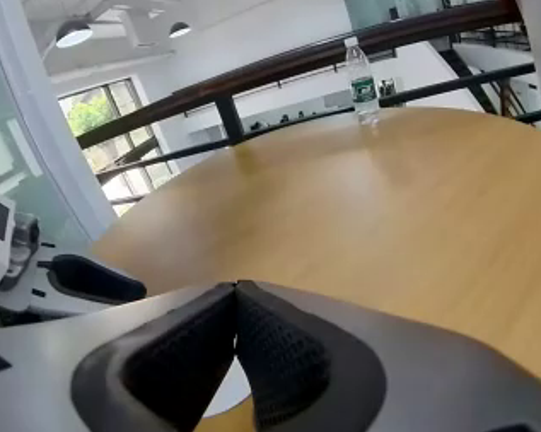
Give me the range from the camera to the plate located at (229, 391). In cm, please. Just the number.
22
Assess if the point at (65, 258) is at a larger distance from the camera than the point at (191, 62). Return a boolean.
False
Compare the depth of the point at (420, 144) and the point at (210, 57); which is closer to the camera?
point at (420, 144)
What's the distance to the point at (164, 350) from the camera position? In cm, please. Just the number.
7
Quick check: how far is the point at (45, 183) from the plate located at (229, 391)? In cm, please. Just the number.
118
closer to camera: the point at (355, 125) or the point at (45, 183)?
point at (355, 125)
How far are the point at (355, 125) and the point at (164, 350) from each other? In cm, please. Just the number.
70
